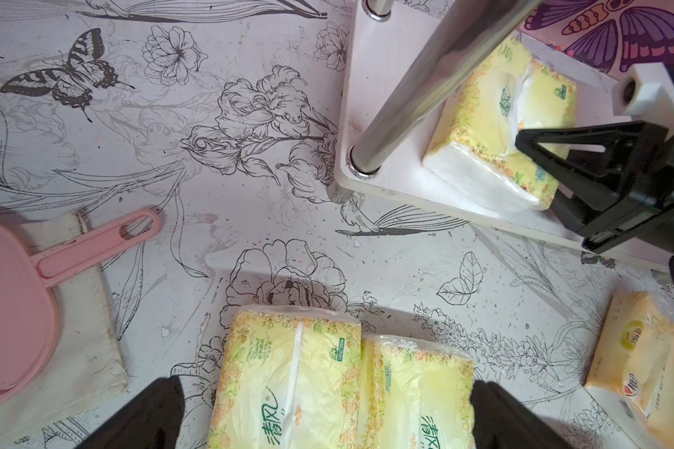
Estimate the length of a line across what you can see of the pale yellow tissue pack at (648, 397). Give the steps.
Actual size ≈ 12.6 cm
Edge pixels: (634, 442), (673, 323)
Size in the image = sqrt((673 - 634)^2 + (442 - 323)^2) = 125 px
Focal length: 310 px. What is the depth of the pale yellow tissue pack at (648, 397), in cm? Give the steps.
Depth = focal length * actual size / size in the image = 310 * 12.6 / 125 = 31.2 cm
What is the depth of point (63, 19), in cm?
27.3
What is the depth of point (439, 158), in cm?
23.8
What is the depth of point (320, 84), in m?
0.34
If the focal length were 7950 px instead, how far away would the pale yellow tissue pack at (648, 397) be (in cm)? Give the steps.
Depth = focal length * actual size / size in the image = 7950 * 12.6 / 125 = 801.4 cm
